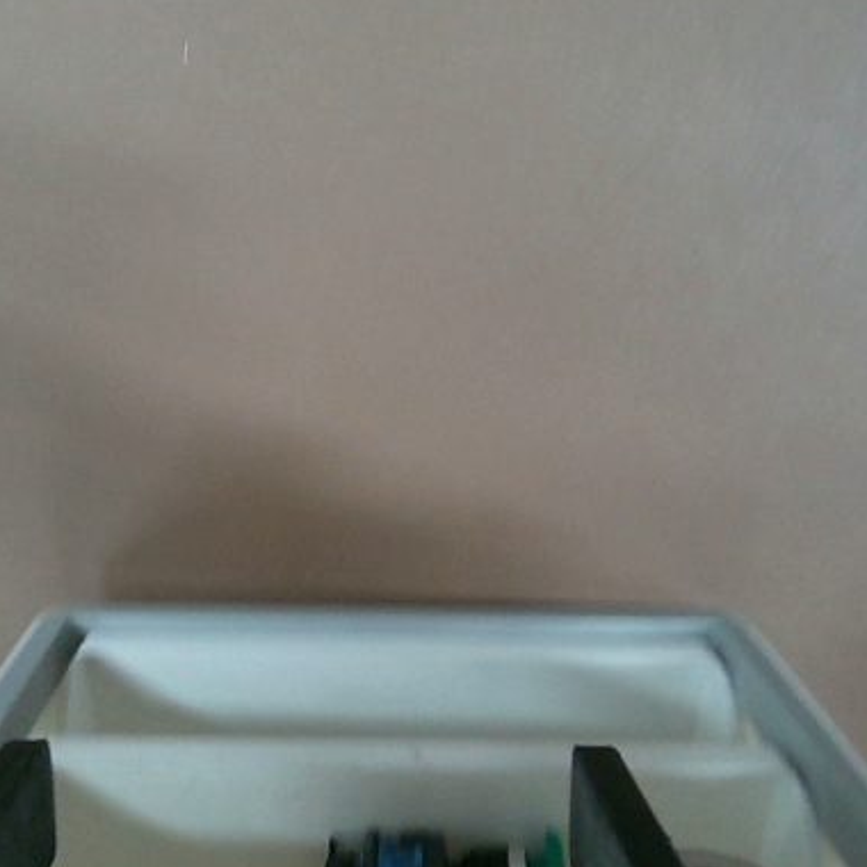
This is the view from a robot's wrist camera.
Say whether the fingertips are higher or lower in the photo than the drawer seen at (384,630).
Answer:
Lower.
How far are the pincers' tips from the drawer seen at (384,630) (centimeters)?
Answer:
18.6 cm.
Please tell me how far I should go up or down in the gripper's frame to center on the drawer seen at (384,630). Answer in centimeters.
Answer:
2.1 cm down.
